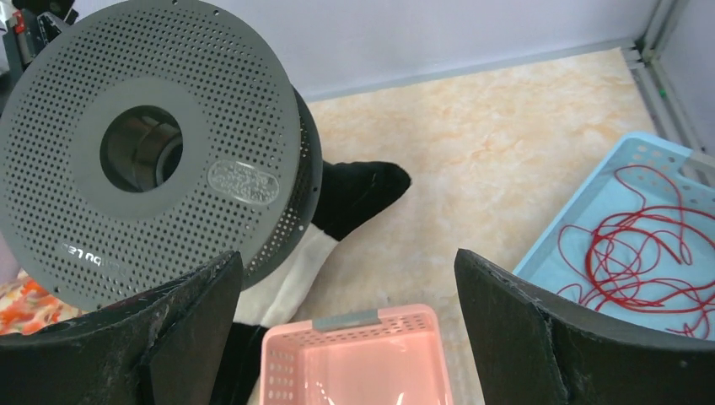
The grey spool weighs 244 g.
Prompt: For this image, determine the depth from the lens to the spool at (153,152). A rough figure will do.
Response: In camera coordinates, the spool at (153,152) has a depth of 252 mm.

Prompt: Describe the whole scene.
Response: A big grey reel with perforated sides takes up the upper left, above a tan mottled surface with black and white fabric lying on it. An empty-looking pink bin sits at the bottom between two dark gripper fingers, and a light blue bin on the right holds a tangle of red cord. A pale, plain panel or wall runs along the back.

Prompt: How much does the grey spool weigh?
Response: 244 g

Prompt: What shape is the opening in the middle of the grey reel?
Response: Round

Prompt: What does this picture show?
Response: A robot or hand-held gripper's camera looks down at a table with a large grey spool, a pink bin and a blue bin holding tangled red cord.

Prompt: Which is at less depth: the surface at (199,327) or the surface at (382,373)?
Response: Of the surface at (199,327) and the surface at (382,373), the camera is closer to the surface at (199,327).

